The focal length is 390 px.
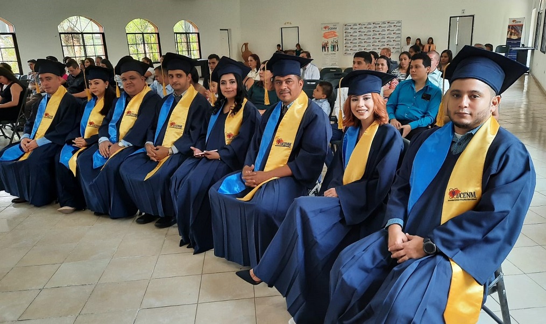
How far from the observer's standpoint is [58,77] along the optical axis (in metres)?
4.15

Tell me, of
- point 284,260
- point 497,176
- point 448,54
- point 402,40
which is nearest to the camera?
point 497,176

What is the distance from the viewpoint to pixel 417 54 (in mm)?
3727

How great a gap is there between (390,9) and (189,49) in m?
7.87

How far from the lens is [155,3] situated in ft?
45.0

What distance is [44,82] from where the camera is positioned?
4.04 meters

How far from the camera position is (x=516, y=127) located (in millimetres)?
6344

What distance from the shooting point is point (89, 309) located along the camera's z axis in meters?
2.38

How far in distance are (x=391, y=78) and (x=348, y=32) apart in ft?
46.8

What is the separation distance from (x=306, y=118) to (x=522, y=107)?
7534mm

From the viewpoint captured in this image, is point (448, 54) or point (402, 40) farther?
point (402, 40)

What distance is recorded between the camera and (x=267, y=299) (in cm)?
237

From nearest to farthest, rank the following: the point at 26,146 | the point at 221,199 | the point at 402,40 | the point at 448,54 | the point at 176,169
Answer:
the point at 221,199 < the point at 176,169 < the point at 26,146 < the point at 448,54 < the point at 402,40

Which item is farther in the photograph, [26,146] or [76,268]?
[26,146]

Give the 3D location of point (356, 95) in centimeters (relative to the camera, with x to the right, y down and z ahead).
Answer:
(48, -38, 224)

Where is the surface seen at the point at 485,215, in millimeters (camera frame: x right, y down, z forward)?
(796, 202, 1470)

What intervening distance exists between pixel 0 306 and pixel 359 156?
240cm

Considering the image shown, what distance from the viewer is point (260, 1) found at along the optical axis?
16219 mm

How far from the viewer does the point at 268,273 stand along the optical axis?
2.18m

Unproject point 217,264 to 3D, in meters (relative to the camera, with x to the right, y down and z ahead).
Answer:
(-0.40, 0.74, 2.81)

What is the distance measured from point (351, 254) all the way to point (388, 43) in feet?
49.1

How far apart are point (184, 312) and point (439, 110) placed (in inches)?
84.7

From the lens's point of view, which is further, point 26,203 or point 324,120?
point 26,203
